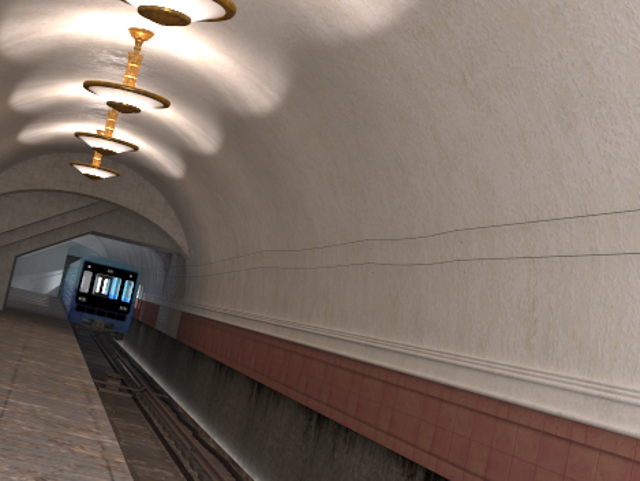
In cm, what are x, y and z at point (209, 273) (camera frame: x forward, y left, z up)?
(2465, 225, -68)

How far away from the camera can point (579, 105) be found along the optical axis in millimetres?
7274

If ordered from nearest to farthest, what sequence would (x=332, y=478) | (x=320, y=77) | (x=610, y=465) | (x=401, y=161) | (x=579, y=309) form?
(x=610, y=465) → (x=579, y=309) → (x=401, y=161) → (x=320, y=77) → (x=332, y=478)

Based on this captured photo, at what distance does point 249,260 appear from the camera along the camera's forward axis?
19.8m

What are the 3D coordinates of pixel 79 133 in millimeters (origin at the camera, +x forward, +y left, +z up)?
(17716, 3565, 1592)

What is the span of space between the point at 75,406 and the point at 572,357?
5018 mm

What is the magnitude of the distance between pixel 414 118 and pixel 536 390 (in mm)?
2784

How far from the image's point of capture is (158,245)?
30.2 meters

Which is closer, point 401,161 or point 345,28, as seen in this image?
point 345,28

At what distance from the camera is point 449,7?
8123 millimetres

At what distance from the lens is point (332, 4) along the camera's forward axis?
971 centimetres

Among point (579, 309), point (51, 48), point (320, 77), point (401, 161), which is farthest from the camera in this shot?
point (51, 48)

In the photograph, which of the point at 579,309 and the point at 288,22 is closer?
the point at 579,309

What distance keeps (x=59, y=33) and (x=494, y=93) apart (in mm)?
6861

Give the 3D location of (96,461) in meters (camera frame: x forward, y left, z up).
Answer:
(7.87, 1.46, -1.44)

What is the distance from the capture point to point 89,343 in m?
46.2

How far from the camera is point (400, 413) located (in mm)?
10796

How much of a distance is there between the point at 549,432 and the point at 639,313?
4.05 feet

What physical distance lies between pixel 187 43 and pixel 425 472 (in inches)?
224

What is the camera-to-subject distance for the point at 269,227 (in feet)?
57.7

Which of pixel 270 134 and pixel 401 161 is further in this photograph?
pixel 270 134

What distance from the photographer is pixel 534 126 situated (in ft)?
26.1

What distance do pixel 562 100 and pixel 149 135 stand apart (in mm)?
14692
